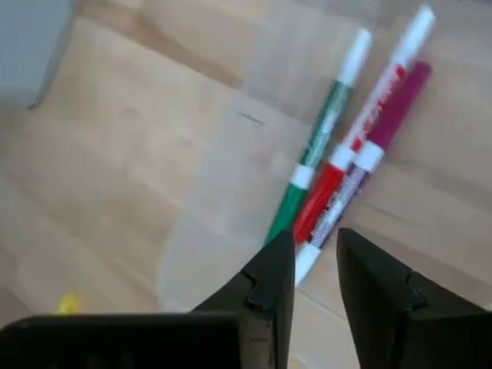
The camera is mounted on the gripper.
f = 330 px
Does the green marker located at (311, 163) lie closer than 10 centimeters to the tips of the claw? Yes
